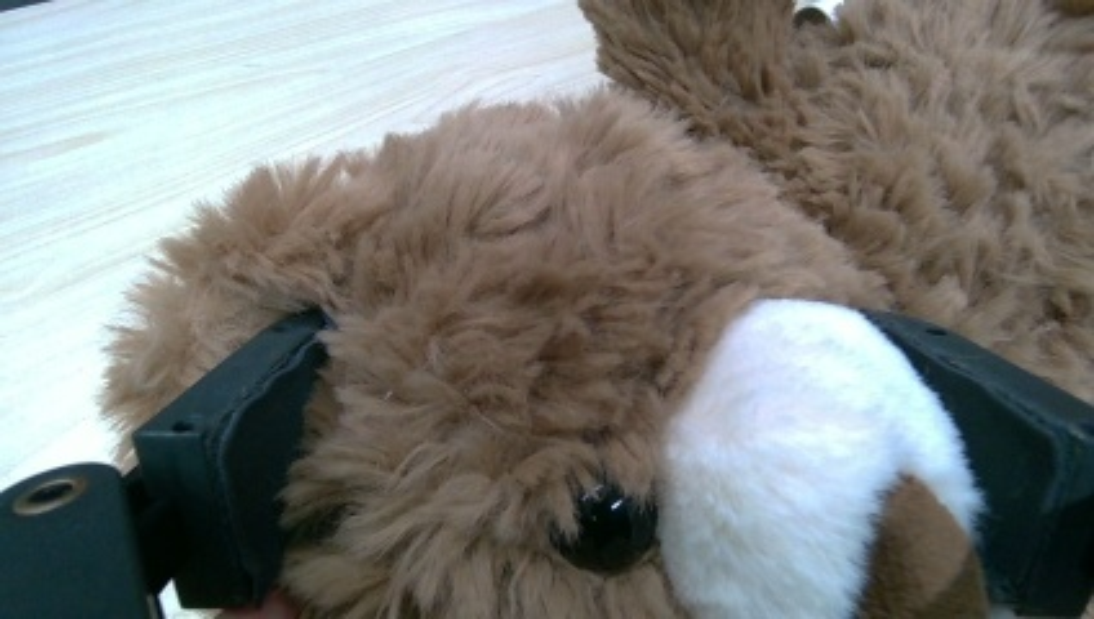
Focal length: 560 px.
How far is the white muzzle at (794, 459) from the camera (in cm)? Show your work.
True size ≈ 3.8 cm
Endpoints: (664, 459), (968, 459)
Size in pixels = 968 - 664 = 304 px
Distance = focal length × true size / size in pixels = 560 × 3.8 / 304 = 7.0 cm
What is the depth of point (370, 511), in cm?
7.2
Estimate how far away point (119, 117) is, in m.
0.23
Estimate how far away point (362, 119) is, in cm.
23.7
